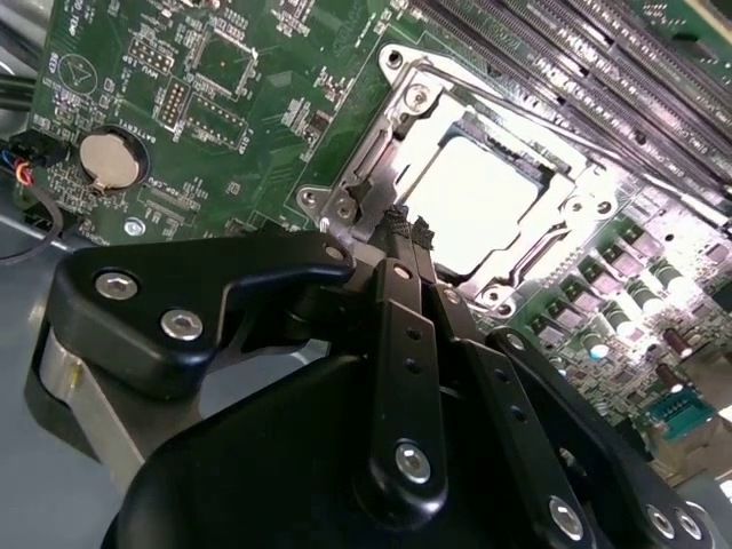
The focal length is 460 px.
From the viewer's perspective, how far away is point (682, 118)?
0.148m

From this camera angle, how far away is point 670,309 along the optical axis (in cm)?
19.2

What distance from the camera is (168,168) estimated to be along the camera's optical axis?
0.534ft

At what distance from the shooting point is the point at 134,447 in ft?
0.206

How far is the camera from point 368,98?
0.488ft

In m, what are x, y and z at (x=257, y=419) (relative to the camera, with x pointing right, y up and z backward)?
(-0.016, -0.022, -0.067)

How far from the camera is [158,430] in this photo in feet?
0.217

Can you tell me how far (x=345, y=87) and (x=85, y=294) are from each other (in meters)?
0.108

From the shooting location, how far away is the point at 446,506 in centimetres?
6.7

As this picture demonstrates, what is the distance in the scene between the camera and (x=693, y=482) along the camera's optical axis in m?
0.203

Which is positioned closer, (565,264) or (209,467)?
(209,467)

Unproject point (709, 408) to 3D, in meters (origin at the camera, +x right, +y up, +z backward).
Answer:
(0.160, -0.063, -0.208)

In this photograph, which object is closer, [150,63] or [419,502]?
[419,502]

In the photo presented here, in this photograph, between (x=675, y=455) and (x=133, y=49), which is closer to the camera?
(x=133, y=49)

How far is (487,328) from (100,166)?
164 millimetres

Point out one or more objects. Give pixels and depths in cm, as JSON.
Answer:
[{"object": "green motherboard", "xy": [264, 103], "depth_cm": 15.0}, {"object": "coin cell battery", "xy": [110, 160], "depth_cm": 15.5}]

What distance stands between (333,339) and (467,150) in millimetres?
79

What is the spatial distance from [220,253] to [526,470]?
6.8 centimetres
